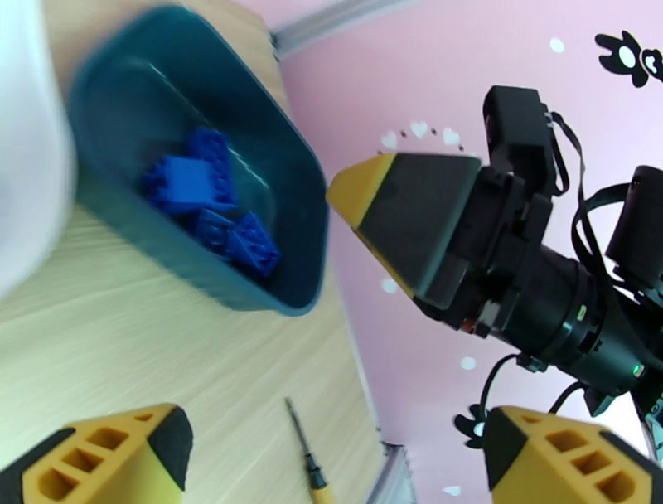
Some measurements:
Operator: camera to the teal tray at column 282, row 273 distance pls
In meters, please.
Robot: 0.307 meters.
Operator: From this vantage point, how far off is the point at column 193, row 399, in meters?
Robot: 0.219 meters.
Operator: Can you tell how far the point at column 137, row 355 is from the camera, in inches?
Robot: 7.4 inches.
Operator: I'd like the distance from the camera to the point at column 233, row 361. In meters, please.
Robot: 0.264 meters.
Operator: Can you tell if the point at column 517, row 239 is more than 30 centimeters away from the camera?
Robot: No.
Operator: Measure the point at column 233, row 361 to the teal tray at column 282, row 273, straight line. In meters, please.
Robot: 0.089 meters.
